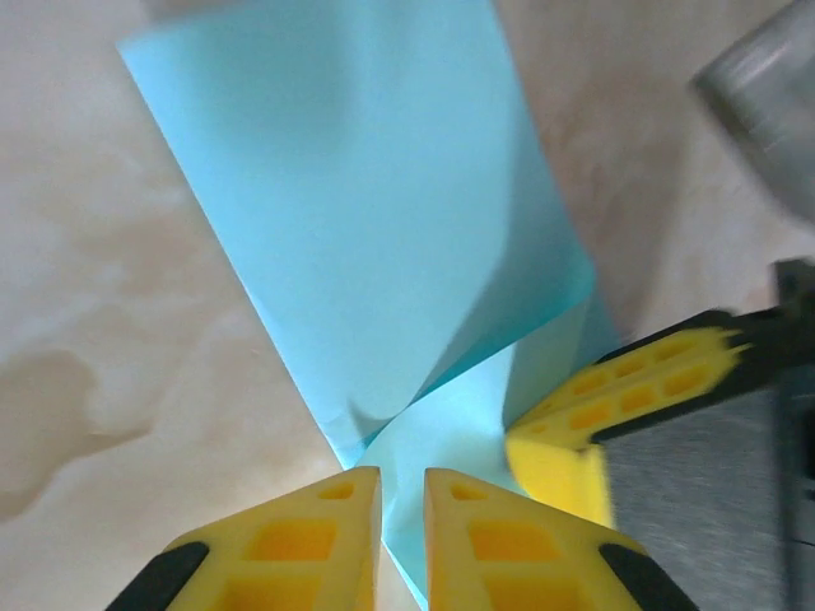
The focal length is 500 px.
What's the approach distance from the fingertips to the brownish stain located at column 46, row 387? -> 0.015 meters
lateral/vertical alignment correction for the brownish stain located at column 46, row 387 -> 0.073 meters to the left / 0.013 meters up
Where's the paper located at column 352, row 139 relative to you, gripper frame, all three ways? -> 0.013 meters to the left / 0.055 meters up / 0.065 meters forward
